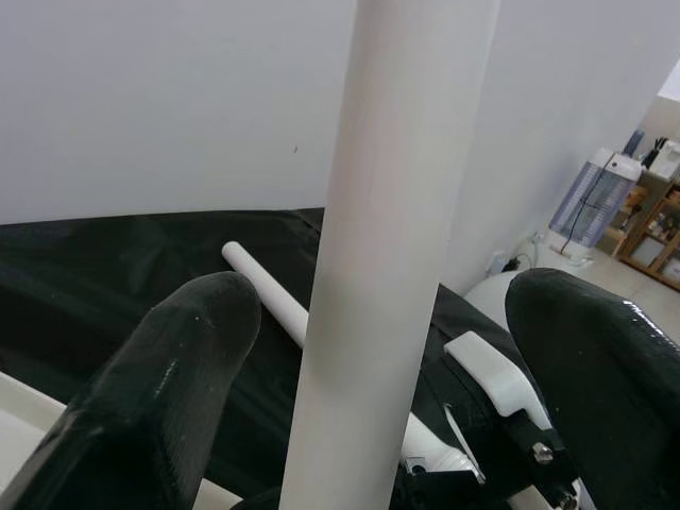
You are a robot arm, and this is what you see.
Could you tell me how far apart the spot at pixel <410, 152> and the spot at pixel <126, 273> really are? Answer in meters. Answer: I get 0.434 m.
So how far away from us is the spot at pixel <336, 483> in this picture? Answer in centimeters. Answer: The spot at pixel <336, 483> sits about 10.4 cm away.
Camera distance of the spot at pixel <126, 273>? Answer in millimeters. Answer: Approximately 449 mm.
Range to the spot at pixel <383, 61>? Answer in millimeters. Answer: Maybe 90 mm.
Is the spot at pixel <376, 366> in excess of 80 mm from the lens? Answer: yes
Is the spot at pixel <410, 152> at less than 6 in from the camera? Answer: yes
